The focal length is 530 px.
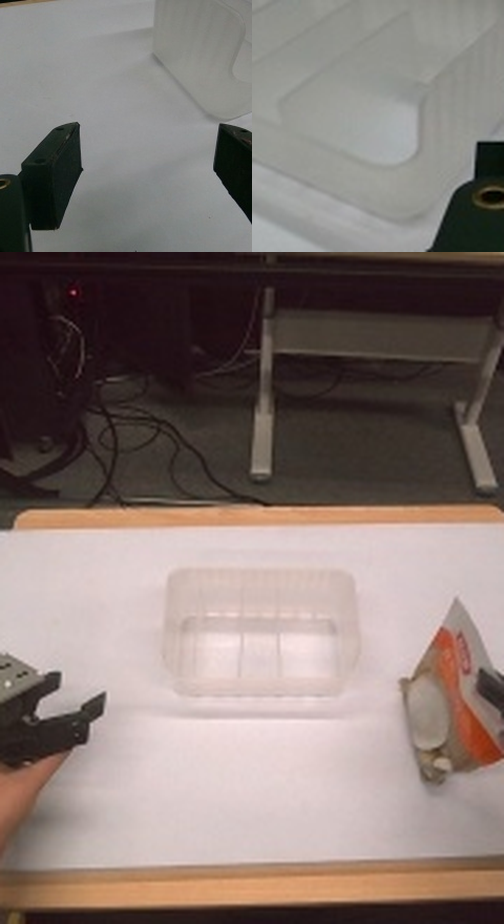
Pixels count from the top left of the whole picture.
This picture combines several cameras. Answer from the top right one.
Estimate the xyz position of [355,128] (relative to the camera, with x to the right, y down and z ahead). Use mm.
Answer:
(-13, 1, 381)

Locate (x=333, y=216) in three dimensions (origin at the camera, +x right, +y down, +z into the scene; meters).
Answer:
(-0.023, 0.052, 0.327)

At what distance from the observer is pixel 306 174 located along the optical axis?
0.334 meters

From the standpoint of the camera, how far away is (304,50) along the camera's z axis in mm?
378

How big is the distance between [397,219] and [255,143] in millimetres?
100

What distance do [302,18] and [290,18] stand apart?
0.036 feet

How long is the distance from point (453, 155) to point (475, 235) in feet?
0.805

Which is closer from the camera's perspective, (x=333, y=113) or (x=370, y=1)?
(x=333, y=113)

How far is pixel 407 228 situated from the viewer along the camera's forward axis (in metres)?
0.308

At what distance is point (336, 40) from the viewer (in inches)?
15.72

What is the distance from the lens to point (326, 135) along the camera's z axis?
36.0 centimetres

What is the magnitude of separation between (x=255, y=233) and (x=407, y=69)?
0.155 m

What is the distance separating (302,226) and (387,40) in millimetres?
134

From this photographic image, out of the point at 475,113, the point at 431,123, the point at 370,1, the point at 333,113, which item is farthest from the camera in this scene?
the point at 370,1

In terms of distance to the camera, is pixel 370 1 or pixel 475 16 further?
pixel 370 1

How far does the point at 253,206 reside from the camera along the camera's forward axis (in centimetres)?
34.5

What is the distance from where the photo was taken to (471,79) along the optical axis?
0.291 m

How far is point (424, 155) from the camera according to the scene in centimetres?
27.6

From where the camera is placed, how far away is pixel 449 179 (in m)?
0.316

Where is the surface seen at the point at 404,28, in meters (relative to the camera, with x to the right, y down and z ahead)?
(0.020, -0.070, 0.384)

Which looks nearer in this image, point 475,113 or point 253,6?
point 475,113

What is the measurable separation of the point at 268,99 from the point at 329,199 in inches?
3.10

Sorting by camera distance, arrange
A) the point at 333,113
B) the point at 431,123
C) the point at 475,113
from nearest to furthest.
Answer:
the point at 431,123, the point at 475,113, the point at 333,113
